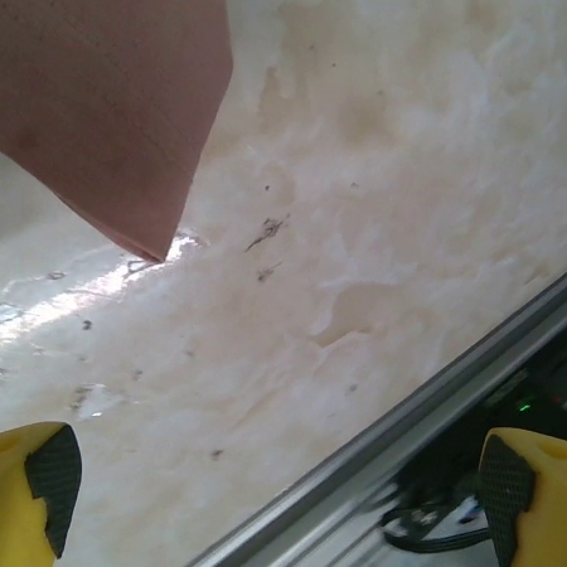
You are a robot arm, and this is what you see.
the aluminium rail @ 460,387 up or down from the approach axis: Down
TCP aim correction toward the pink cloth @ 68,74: Left: 3.9 centimeters, then up: 6.4 centimeters
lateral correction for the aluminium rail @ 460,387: Right
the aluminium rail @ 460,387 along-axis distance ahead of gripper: 16.8 centimeters
